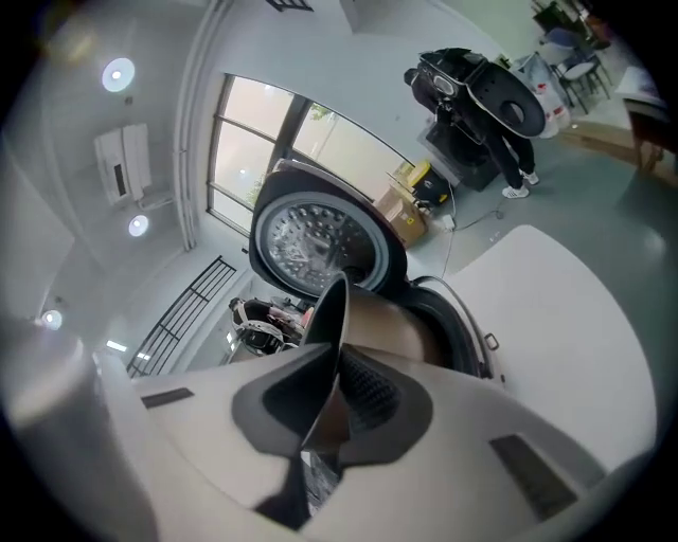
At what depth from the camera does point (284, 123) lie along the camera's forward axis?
2.035 metres

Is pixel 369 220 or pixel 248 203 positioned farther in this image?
pixel 248 203

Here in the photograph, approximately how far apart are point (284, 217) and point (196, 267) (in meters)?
5.501

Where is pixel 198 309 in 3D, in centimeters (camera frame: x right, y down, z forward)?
(-370.5, 112.4, 328.6)

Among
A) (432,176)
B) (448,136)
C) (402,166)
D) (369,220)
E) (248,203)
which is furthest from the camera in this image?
(248,203)

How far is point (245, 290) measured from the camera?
4.470 metres

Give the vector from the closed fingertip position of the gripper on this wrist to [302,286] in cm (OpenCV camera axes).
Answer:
(-7.4, -1.1, 22.7)

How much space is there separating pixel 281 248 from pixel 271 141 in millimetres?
3184

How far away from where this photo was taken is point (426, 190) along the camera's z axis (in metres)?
1.851

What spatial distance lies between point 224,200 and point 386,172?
3.877 meters

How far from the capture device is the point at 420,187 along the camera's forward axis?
1871mm

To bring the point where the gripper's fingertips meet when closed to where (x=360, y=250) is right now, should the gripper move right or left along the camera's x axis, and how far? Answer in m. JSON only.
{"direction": "right", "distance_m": 0.039}

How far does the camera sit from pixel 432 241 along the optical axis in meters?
1.749

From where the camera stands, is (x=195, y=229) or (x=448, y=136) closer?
(x=448, y=136)

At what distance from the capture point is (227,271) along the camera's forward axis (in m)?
4.293

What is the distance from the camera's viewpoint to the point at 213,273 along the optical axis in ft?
13.152

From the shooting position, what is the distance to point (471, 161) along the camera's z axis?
3.756 ft

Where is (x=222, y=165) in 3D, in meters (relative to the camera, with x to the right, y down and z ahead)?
(-2.639, -2.284, 2.747)

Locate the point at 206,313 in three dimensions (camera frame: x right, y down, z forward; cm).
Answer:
(-331.8, 116.7, 317.3)

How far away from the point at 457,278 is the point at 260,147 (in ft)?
11.627

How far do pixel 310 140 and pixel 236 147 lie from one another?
164.4 centimetres

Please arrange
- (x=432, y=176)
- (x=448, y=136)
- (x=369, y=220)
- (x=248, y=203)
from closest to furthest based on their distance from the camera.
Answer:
(x=369, y=220) → (x=448, y=136) → (x=432, y=176) → (x=248, y=203)

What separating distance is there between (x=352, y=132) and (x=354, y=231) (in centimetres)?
272.6

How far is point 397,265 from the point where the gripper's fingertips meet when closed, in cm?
17.1

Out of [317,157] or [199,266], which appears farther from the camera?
[199,266]

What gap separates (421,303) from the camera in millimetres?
215
